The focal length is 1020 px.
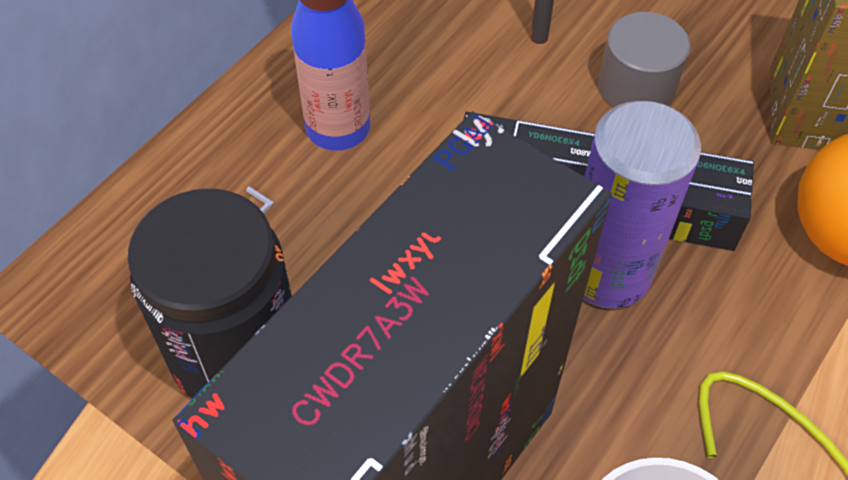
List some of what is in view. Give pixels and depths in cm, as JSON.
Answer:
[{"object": "can", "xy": [643, 198], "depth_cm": 50.7}, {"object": "cylinder", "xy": [643, 59], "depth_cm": 65.4}]

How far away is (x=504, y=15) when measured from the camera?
738mm

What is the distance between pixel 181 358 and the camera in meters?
0.519

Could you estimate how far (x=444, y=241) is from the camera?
37.7 cm

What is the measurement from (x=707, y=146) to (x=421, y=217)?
1.151ft

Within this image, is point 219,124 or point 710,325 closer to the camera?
point 710,325

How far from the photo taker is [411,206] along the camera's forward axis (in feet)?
1.266

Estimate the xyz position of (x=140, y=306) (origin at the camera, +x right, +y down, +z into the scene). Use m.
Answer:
(-0.139, 0.033, 0.498)

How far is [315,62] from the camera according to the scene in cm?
60.1

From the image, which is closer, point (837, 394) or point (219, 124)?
point (837, 394)

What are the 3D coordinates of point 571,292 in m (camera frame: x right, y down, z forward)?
(0.062, 0.022, 0.430)

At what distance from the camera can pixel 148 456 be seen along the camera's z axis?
55.8 centimetres

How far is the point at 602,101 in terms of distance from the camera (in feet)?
2.279

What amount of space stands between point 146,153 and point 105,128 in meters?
0.451

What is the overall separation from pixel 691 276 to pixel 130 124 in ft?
2.366

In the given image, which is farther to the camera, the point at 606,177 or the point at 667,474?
the point at 606,177

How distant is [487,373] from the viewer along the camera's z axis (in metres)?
0.380

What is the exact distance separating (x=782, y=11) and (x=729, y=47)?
0.057m
